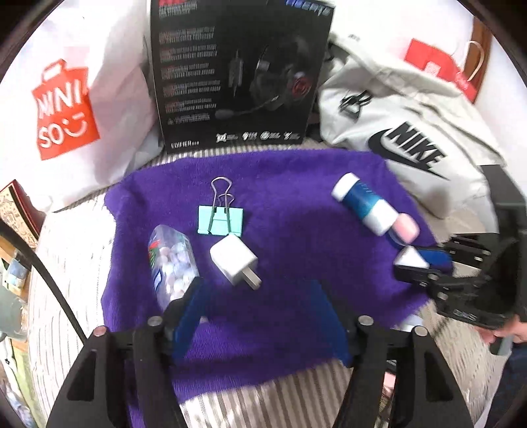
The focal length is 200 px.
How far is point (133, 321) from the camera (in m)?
0.12
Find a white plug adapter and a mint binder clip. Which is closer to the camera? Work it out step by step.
White plug adapter: at (235, 260), depth ≈ 15.1 cm
Mint binder clip: at (220, 220), depth ≈ 18.4 cm
Depths: 15.1 < 18.4
Closer: white plug adapter
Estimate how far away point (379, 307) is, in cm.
16.1
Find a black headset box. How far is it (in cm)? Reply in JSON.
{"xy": [237, 72], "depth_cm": 18.5}
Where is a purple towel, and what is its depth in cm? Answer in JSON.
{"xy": [296, 204], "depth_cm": 22.0}
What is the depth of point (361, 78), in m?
0.19
